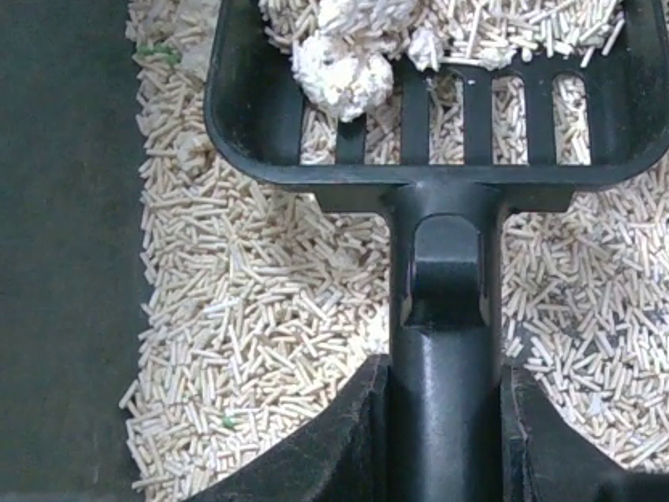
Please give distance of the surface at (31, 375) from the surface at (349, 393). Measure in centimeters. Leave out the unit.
6.8
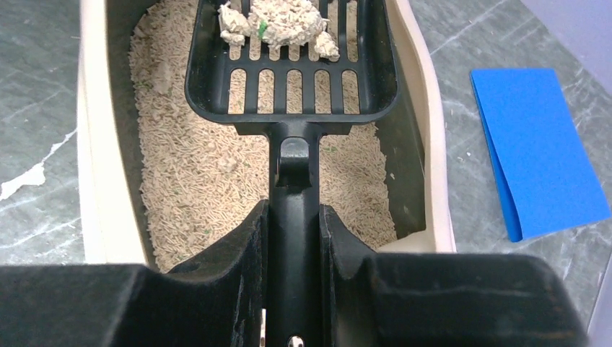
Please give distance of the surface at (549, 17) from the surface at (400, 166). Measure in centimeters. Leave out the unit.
38.3
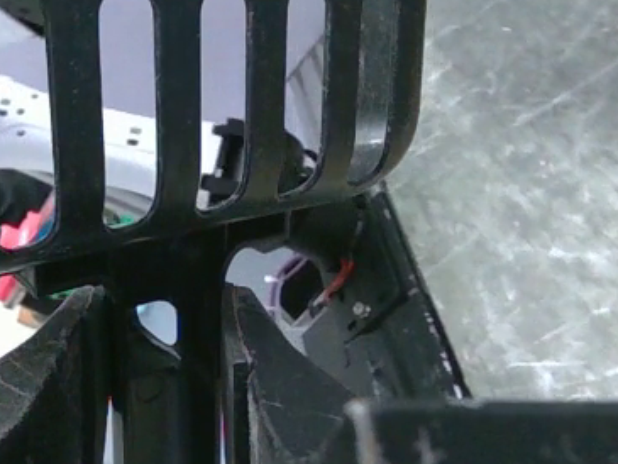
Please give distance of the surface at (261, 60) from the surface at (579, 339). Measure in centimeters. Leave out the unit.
38.3
